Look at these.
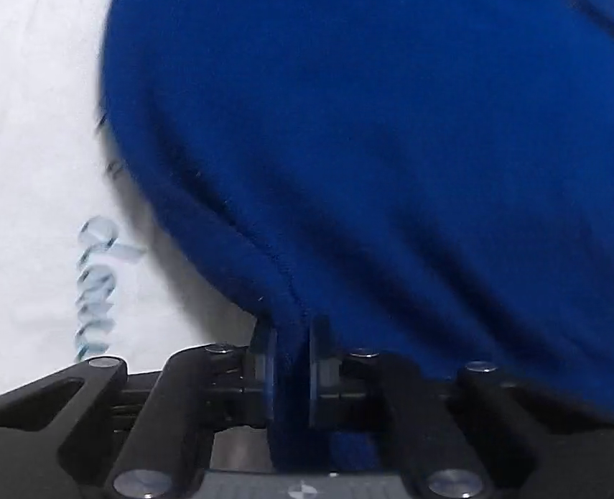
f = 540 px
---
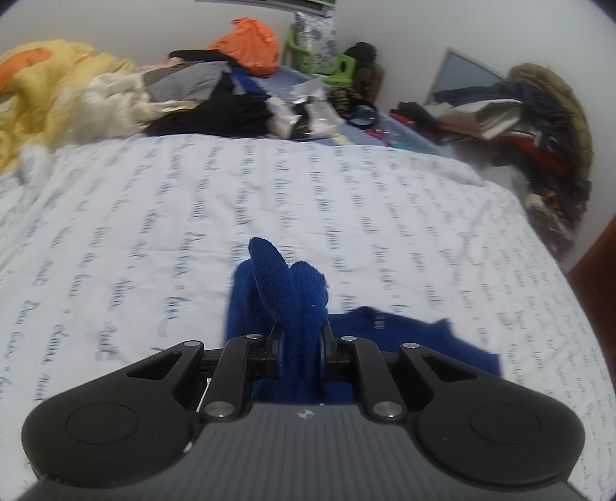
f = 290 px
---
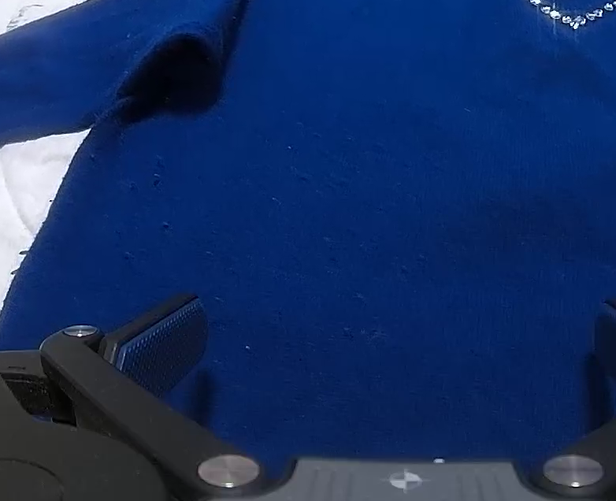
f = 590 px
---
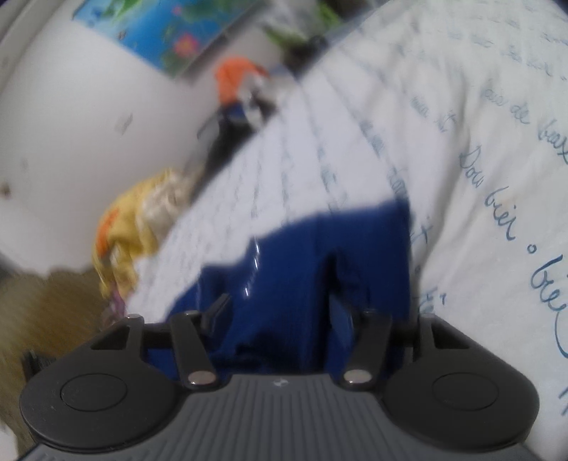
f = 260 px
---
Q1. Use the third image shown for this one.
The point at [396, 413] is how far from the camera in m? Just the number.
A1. 0.153

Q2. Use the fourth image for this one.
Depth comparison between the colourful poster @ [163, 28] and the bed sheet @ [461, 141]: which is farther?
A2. colourful poster

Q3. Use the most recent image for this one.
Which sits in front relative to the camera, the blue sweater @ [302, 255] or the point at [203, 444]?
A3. point at [203, 444]

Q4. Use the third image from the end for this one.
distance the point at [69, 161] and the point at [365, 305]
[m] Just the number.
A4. 0.576

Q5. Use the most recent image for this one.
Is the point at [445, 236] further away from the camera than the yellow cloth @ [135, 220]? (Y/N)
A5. N

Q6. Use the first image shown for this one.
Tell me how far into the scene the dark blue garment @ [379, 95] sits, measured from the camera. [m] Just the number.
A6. 0.226

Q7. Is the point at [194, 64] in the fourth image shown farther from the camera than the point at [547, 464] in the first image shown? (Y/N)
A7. Y

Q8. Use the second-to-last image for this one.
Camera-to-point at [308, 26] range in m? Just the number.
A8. 0.265

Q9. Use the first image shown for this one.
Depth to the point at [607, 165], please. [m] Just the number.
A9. 0.283

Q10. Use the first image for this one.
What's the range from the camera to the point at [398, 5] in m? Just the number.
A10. 0.255

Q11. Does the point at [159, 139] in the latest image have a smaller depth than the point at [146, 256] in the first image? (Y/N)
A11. N

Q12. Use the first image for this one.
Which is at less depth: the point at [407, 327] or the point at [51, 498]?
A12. point at [51, 498]

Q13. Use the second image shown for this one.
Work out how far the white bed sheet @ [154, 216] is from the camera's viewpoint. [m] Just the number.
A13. 0.354

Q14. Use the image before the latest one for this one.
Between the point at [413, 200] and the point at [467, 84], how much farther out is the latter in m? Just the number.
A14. 0.030

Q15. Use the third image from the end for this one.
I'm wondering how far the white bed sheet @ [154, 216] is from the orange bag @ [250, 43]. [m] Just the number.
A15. 1.148

